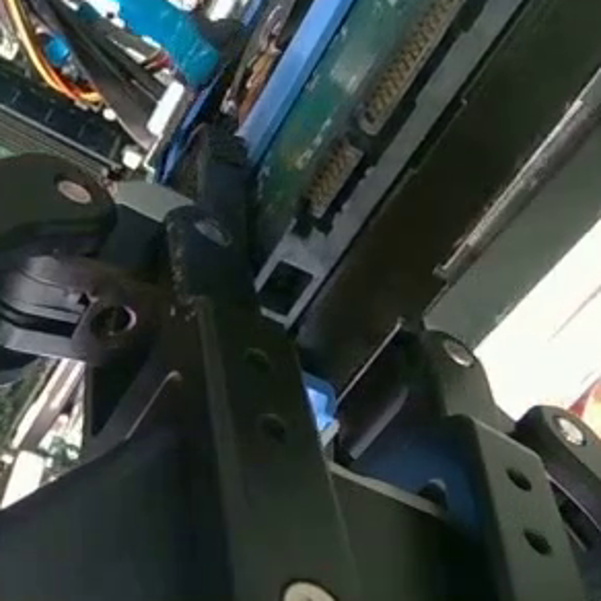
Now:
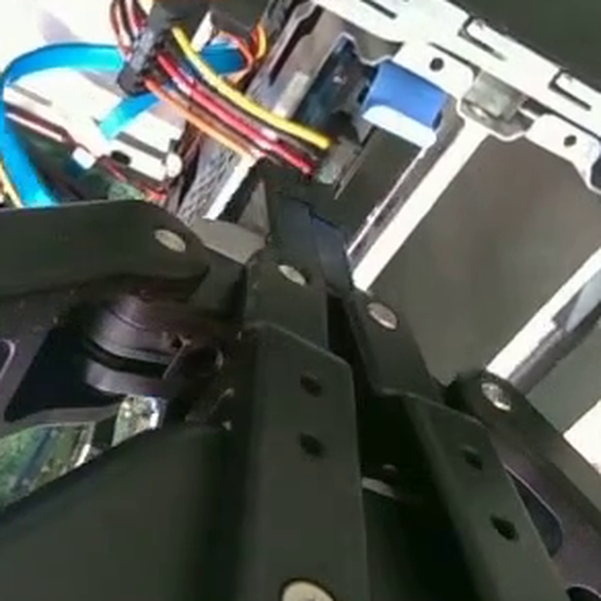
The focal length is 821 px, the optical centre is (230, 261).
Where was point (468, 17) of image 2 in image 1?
out of view
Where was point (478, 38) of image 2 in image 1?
out of view
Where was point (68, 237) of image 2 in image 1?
on the gripper
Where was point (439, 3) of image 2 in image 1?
out of view
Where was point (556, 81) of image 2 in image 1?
out of view
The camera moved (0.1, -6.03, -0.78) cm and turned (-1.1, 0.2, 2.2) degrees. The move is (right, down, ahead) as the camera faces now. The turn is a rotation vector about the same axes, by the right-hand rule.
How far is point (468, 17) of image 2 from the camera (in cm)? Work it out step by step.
Match in image 1: out of view, so can't triangulate
Depth ≈ 15.8 cm
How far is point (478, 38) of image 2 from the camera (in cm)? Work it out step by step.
Match in image 1: out of view, so can't triangulate
Depth ≈ 16.1 cm
